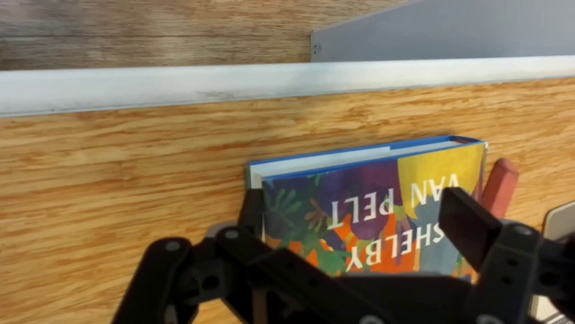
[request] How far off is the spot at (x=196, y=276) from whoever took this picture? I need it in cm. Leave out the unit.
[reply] 11.1
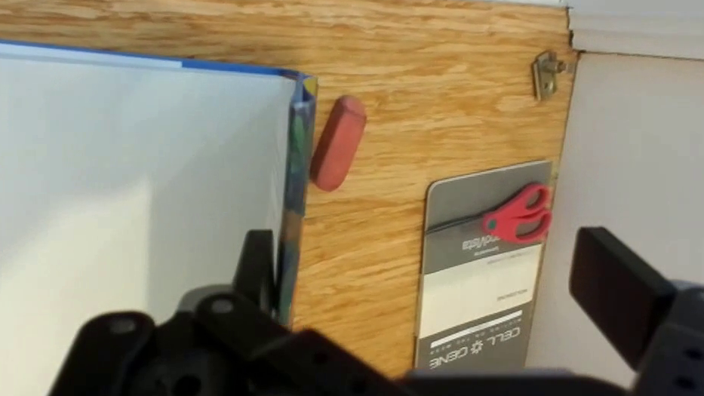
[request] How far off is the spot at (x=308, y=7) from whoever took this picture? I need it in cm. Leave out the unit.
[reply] 30.4
